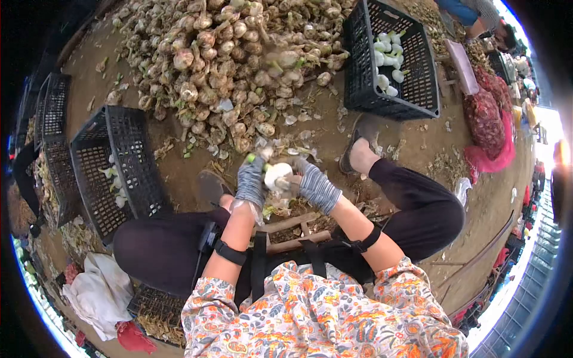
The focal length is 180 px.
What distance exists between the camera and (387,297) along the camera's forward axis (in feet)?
0.80

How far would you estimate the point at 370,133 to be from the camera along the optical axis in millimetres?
653

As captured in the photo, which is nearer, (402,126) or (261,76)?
(261,76)

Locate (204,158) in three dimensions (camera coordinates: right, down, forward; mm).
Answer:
(-291, -83, 610)

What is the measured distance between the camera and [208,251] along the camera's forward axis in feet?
1.05

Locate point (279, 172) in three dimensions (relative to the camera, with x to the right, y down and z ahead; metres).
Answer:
(-0.013, -0.018, 0.350)

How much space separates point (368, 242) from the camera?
1.040 feet

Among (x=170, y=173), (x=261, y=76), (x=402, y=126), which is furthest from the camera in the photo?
(x=402, y=126)

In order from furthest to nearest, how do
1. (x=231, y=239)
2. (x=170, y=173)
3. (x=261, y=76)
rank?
(x=170, y=173) > (x=261, y=76) > (x=231, y=239)

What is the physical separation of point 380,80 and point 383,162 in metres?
0.32

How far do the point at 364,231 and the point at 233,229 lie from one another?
0.25 meters

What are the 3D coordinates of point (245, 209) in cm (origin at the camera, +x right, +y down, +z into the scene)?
(-7.5, 5.1, 33.3)

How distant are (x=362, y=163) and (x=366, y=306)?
0.45 meters

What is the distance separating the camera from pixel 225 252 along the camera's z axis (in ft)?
1.04

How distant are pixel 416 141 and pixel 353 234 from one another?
0.67 meters

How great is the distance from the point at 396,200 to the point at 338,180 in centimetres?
27.0

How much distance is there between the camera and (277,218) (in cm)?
66.6

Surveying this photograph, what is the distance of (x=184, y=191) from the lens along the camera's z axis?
2.026 ft

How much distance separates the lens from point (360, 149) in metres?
0.57

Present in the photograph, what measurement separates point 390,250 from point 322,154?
423mm

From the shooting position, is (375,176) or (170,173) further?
(170,173)

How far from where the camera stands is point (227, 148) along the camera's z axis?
61.3 centimetres
